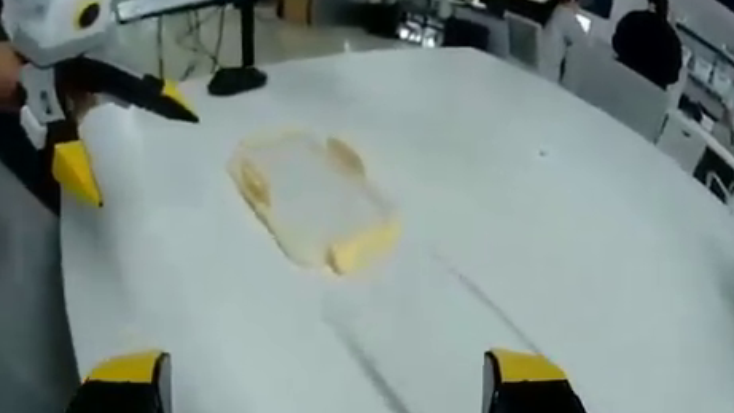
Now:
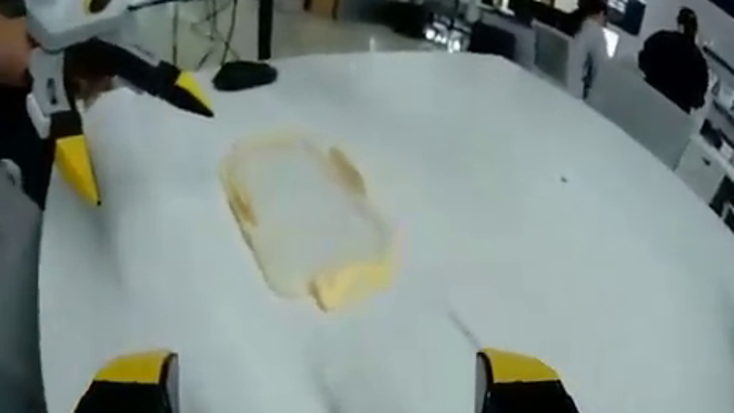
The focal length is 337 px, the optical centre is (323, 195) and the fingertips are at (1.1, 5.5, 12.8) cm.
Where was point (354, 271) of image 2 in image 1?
[364, 242]
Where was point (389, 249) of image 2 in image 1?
[393, 222]
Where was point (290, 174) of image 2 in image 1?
[295, 162]
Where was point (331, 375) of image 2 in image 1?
[354, 332]
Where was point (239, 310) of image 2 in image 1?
[261, 281]
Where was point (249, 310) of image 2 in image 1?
[270, 281]
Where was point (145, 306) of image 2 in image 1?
[168, 290]
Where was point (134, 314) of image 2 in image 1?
[158, 298]
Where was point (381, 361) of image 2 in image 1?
[398, 316]
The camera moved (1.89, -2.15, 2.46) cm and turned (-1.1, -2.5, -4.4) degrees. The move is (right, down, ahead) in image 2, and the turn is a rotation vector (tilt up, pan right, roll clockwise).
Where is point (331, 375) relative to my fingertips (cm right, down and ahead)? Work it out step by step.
Same point in image 1: (354, 332)
Lens distortion: too large to triangulate
Depth ≈ 18.3 cm
Right of the camera ≈ 0.5 cm
Down from the camera ≈ 10.8 cm
From the fingertips = (right, down, depth) - fingertips = (0.5, 10.8, 18.3) - (1.1, 5.5, 12.8) = (-0.6, 5.3, 5.5) cm
Between the fingers? no
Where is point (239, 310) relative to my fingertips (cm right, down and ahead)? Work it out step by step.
Same point in image 1: (261, 281)
Lens distortion: small
Corrected for the turn = (261, 281) rotated by (1.1, 2.5, 4.4) degrees = (270, 269)
Shift in y = 269 - 310 = -41 px
Pixels from centre = 269 - 195 = 74 px
Depth = (focal length * move down - pixels from centre * move ahead) / shift = (337 * (-2.15) - 74 * 2.46) / (-41) = (-724.55 - 182.04) / (-41) = -906.59 / (-41) = 22.1 cm
Right of the camera ≈ -5.9 cm
Down from the camera ≈ 8.0 cm
From the fingertips = (right, down, depth) - fingertips = (-5.9, 8.0, 22.1) - (1.1, 5.5, 12.8) = (-7.0, 2.5, 9.3) cm
Between the fingers? no
